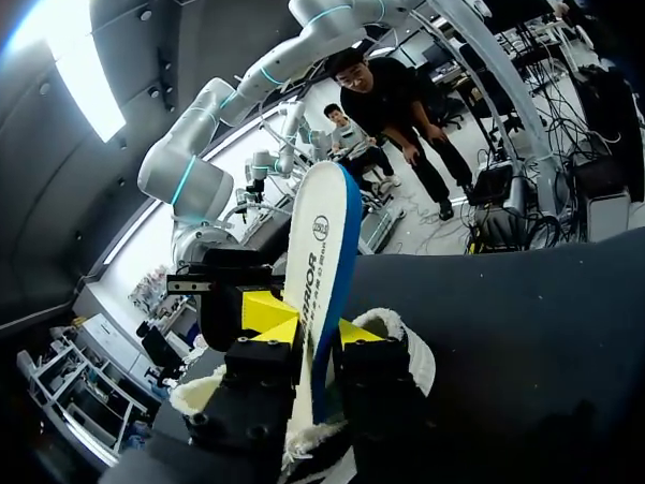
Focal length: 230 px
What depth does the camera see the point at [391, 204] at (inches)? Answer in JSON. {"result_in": 91.6}
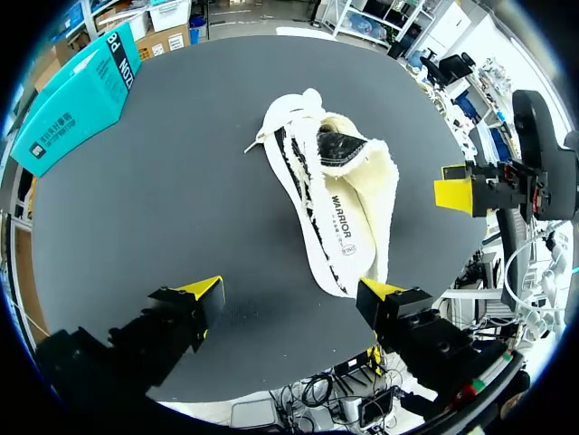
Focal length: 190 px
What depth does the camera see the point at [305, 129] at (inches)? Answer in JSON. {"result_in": 6.3}
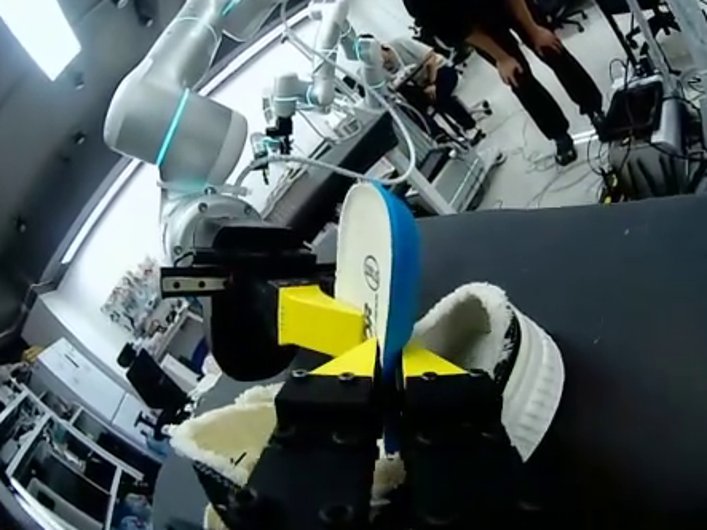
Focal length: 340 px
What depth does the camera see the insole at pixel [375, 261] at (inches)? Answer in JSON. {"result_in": 4.5}
